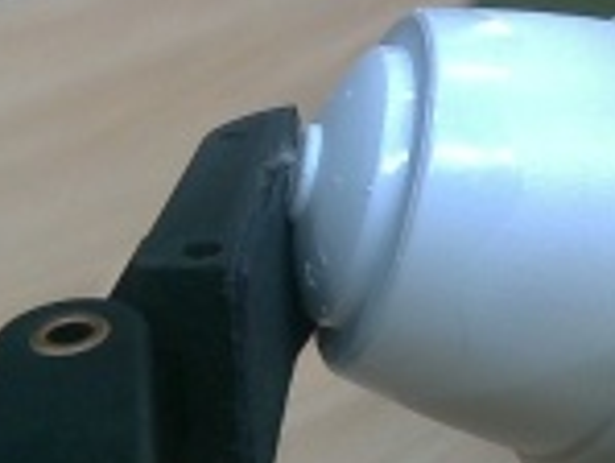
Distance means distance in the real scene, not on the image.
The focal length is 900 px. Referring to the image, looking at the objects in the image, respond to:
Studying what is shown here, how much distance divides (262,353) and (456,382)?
1.8cm

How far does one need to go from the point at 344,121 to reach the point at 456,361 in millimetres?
26

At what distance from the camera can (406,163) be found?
0.08 m

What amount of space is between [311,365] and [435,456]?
0.05 meters

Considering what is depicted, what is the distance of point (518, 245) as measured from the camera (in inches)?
3.09

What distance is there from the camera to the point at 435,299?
0.08 meters

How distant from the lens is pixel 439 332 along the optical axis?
81 millimetres

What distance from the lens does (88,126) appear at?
1.219 feet

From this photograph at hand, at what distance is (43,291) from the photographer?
31.0 cm

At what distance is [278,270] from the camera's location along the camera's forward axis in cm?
9.0

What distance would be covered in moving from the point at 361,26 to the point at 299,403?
200mm

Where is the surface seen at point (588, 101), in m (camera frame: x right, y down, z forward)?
(0.027, -0.012, 0.082)

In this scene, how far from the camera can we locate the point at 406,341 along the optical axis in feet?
0.27

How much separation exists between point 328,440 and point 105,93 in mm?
196

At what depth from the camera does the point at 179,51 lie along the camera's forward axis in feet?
1.32

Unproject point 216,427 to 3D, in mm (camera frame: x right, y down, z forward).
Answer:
(-7, 17, 79)

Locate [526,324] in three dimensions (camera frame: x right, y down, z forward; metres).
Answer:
(0.020, 0.008, 0.080)
